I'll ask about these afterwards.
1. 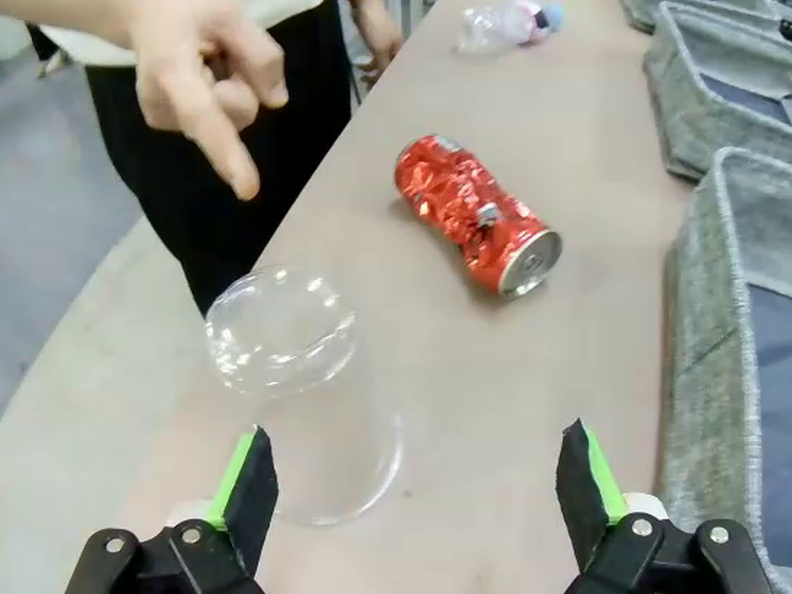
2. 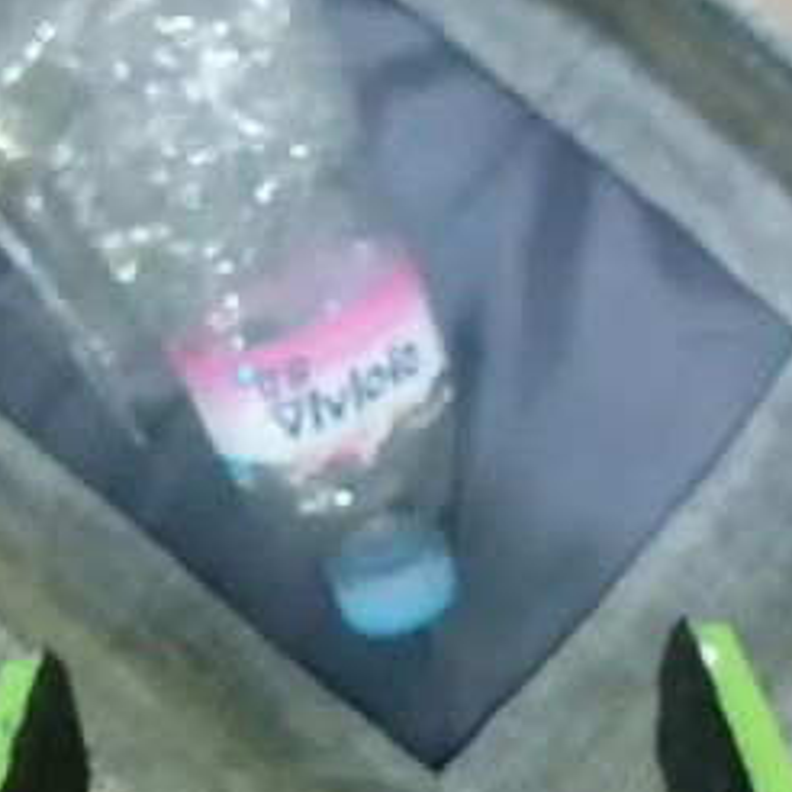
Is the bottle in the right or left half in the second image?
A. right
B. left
B
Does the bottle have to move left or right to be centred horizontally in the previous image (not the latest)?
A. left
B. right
A
